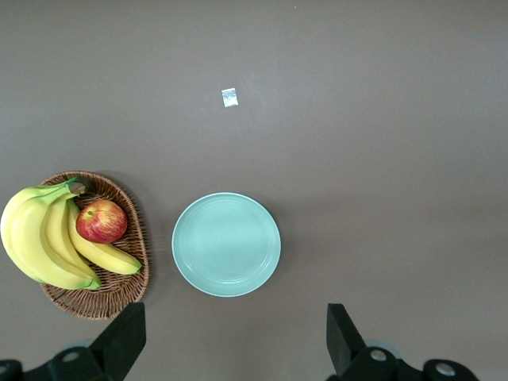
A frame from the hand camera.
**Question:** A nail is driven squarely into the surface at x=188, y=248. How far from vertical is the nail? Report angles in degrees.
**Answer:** 28

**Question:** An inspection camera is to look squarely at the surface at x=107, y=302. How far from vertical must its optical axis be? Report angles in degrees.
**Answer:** 26

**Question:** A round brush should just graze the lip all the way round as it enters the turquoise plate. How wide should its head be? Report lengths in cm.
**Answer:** 18.6

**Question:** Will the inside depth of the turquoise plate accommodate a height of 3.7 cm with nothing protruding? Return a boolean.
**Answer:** false

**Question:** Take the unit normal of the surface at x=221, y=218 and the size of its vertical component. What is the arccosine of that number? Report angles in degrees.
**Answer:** 1

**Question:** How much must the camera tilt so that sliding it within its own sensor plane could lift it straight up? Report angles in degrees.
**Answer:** 81

